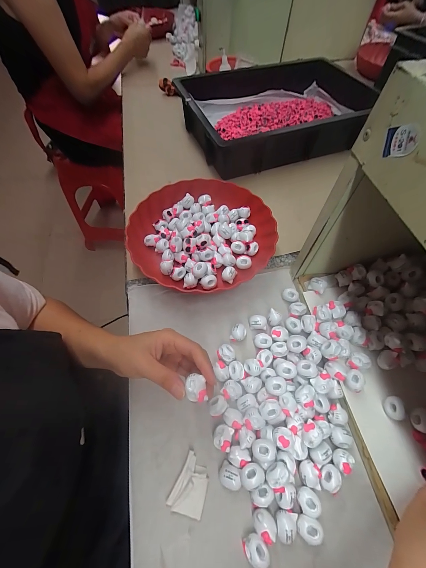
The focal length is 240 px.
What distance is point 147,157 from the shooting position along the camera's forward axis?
0.939 metres

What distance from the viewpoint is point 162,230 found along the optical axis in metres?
0.428

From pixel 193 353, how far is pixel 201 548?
201 mm

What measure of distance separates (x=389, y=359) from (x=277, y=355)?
0.139 metres

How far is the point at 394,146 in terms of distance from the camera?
18.3 cm

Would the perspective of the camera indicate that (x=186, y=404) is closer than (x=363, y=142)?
No

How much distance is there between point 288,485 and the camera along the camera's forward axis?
0.252 metres

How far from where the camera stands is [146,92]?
77.0 centimetres

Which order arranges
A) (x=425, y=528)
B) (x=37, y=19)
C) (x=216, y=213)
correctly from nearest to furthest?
(x=425, y=528)
(x=216, y=213)
(x=37, y=19)

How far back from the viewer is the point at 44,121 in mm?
792

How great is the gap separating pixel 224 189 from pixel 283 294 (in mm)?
230

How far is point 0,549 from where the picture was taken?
17.5 centimetres

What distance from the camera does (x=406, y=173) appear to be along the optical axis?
17.6cm

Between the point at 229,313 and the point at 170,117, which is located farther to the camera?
the point at 170,117

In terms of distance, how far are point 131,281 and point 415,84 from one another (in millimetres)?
384

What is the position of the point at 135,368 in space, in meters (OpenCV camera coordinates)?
(-0.081, 0.088, 0.247)

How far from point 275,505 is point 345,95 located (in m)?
1.015

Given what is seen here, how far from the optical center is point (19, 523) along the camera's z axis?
0.190 meters

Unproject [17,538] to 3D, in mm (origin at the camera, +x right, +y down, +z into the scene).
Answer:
(-153, 199, 186)

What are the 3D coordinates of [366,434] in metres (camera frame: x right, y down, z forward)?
(0.181, 0.178, 0.281)

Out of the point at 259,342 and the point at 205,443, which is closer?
the point at 205,443

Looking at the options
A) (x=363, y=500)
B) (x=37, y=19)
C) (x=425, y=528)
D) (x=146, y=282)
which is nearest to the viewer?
(x=425, y=528)

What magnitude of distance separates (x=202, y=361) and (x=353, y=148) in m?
0.253
